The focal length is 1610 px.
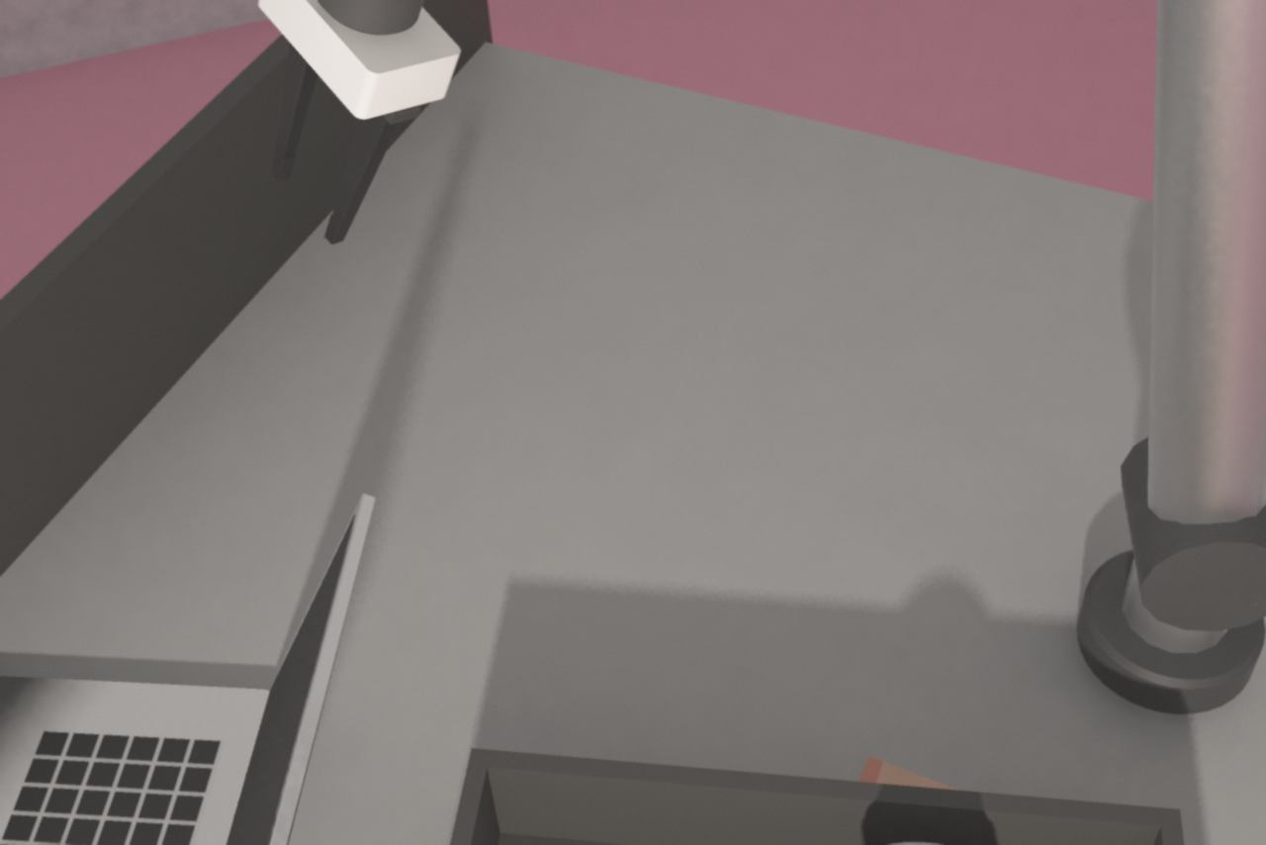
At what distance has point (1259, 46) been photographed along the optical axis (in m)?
0.663

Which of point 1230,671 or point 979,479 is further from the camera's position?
point 979,479

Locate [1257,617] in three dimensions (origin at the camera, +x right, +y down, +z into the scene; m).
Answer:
(0.354, 0.111, 0.915)

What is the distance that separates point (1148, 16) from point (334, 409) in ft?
8.002

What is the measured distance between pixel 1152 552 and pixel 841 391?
32.7 centimetres

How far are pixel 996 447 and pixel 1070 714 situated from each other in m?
0.220

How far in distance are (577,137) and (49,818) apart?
0.721m

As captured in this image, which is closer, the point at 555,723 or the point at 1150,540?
the point at 1150,540

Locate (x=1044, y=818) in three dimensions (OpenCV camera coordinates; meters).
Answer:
(0.217, 0.209, 0.851)

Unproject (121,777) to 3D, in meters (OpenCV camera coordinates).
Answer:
(-0.305, 0.211, 0.963)

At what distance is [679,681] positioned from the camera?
1009 mm

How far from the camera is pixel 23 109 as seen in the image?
3084 millimetres

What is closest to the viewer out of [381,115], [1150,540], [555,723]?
[381,115]

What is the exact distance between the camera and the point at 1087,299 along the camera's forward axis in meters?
1.232

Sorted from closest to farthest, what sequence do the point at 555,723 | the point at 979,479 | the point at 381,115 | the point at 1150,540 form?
the point at 381,115 < the point at 1150,540 < the point at 555,723 < the point at 979,479

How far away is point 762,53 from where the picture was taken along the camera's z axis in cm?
311.1

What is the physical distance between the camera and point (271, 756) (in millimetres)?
841

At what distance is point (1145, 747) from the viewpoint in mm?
963

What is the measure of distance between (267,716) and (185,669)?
0.114 meters

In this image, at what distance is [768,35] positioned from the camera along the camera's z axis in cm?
315.4

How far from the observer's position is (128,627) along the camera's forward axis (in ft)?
3.461

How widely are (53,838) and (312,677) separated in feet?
0.857

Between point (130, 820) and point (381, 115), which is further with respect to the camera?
point (130, 820)
